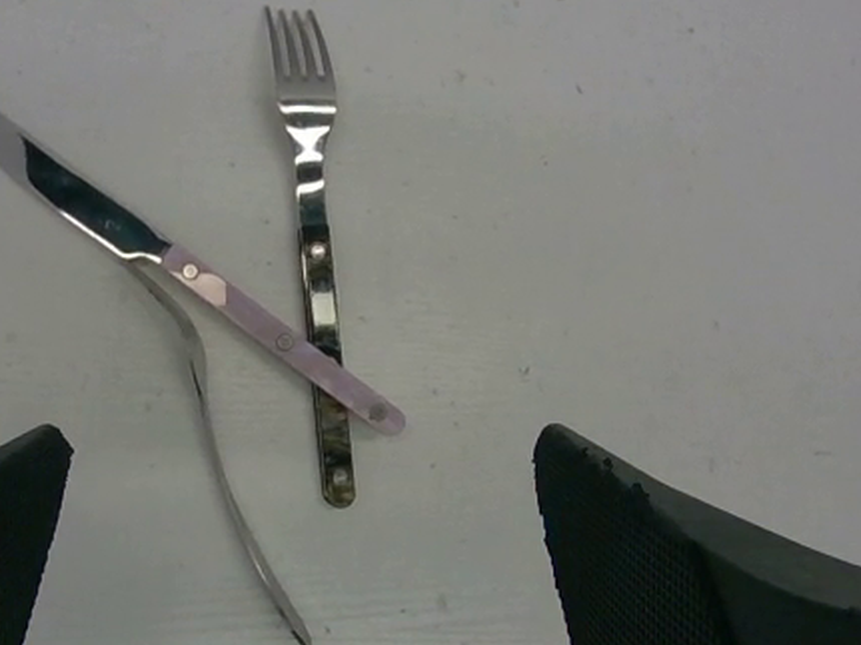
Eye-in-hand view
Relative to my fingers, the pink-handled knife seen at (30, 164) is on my left.
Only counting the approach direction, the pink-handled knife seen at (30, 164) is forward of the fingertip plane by 180 millimetres.
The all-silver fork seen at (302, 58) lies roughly 227 millimetres from the fingertips.
